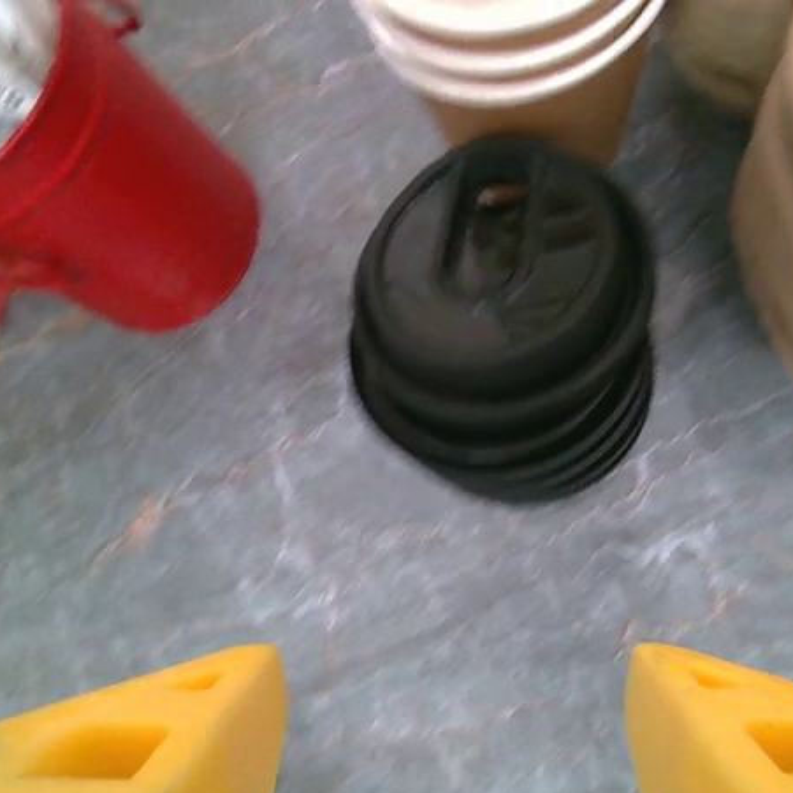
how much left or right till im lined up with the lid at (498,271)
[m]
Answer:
Right: 0.013m.
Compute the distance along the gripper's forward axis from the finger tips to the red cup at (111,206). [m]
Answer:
About 0.157m.
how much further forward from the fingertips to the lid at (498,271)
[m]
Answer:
About 0.124m.
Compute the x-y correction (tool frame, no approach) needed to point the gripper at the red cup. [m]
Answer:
Left: 0.109m / up: 0.037m.
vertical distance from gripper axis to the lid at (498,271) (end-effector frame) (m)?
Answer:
Up: 0.024m.
